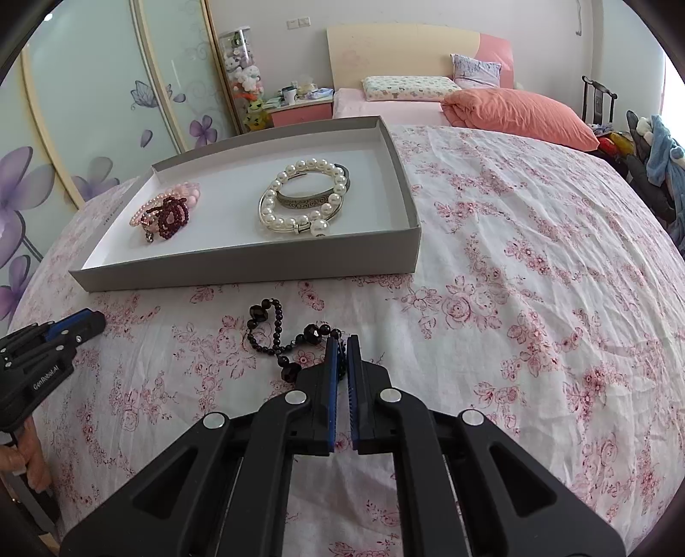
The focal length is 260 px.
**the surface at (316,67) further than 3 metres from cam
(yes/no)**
no

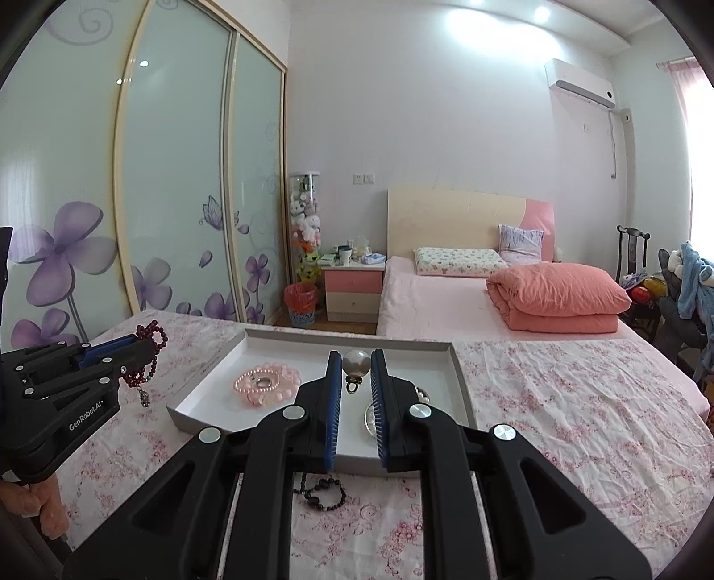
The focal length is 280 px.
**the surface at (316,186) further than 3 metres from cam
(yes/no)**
no

